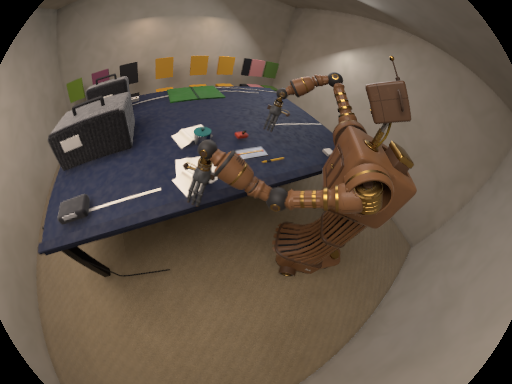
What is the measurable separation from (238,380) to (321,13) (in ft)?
16.70

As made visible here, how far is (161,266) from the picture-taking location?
1.18 meters

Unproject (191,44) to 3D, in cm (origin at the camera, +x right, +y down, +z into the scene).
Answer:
(-118.8, -271.6, 219.5)

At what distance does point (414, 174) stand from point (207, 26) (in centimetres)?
419.6

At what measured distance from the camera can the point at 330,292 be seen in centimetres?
131.7

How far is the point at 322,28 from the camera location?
2014 mm

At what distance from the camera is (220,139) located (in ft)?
3.85

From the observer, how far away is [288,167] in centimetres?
112.5

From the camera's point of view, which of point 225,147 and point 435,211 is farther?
point 435,211

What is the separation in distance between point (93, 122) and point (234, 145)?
38.12 inches

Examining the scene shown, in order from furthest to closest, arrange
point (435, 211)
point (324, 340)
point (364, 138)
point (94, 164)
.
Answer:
point (435, 211) > point (324, 340) > point (94, 164) > point (364, 138)

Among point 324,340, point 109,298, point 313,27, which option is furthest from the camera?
point 313,27

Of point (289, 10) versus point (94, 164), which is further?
point (289, 10)

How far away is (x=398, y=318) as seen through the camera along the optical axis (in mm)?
782

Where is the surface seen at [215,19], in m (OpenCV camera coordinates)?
(-0.742, -3.162, 1.962)

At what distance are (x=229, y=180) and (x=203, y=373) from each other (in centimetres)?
137.9

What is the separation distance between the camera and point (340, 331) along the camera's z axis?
3.485ft

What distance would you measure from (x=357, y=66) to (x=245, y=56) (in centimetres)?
226.8

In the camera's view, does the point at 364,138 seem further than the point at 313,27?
No

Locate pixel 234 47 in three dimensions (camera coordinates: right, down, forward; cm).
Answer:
(-43.5, -292.6, 261.4)

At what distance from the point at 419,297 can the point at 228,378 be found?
1646mm

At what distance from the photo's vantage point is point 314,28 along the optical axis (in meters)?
2.14

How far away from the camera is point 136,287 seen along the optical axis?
998 mm
